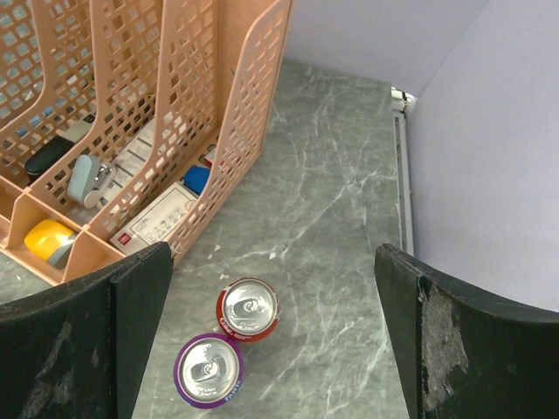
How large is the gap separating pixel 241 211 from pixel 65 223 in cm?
21.9

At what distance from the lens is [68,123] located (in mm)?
485

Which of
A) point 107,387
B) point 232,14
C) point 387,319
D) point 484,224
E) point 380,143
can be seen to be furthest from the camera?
point 380,143

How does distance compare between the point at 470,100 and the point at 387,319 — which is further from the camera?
the point at 470,100

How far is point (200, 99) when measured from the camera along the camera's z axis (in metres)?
0.442

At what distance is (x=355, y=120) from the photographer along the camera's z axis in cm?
61.8

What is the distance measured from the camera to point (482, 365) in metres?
0.072

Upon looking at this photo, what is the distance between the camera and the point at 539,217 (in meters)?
0.347

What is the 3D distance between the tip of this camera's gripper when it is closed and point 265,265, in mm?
333

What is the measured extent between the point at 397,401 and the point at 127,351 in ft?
1.408

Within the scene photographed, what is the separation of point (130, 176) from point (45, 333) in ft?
1.390

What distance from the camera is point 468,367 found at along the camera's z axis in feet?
0.253

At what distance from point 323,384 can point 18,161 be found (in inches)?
18.98

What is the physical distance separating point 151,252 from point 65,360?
53mm

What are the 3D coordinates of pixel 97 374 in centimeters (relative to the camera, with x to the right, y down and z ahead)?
(-4.8, 4.3, 8.7)

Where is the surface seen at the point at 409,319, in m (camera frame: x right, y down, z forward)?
(0.040, 0.037, 0.111)

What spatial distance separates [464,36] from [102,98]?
546 mm

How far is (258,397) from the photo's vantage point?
1.331 ft

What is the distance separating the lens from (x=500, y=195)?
0.405 metres

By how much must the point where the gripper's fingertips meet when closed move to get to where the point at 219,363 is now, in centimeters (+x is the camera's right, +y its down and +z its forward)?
(-5.7, 12.6, 16.2)

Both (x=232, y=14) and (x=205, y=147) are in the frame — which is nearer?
(x=232, y=14)

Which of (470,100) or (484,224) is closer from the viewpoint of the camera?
(484,224)

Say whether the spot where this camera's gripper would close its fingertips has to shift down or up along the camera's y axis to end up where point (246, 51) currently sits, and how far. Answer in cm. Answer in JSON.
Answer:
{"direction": "up", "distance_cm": 14.9}

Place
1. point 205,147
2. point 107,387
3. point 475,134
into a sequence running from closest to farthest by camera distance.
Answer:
point 107,387
point 475,134
point 205,147

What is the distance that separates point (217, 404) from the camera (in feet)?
1.001

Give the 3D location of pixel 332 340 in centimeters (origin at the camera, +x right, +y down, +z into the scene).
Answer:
(6.1, 17.4, 44.9)

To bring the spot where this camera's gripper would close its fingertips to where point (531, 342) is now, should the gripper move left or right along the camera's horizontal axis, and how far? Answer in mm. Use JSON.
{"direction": "right", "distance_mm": 45}
